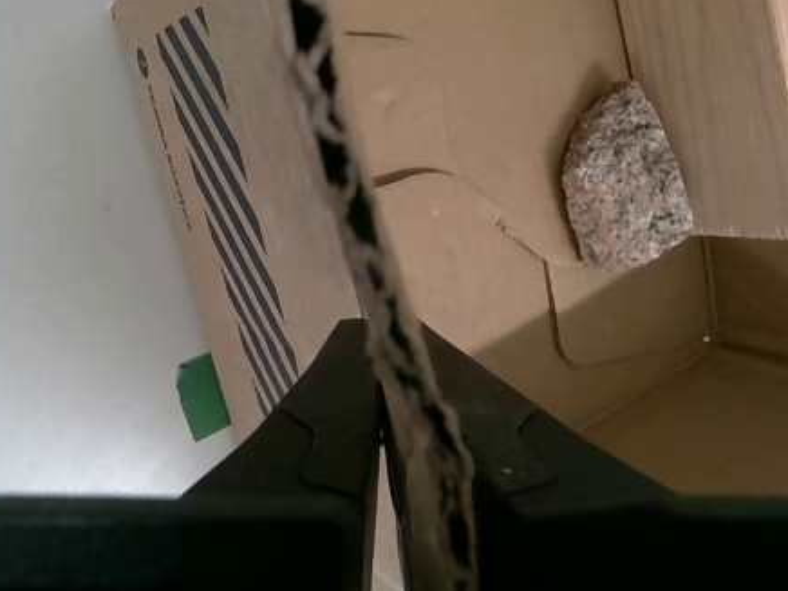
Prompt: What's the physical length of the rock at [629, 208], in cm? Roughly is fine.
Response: 6 cm

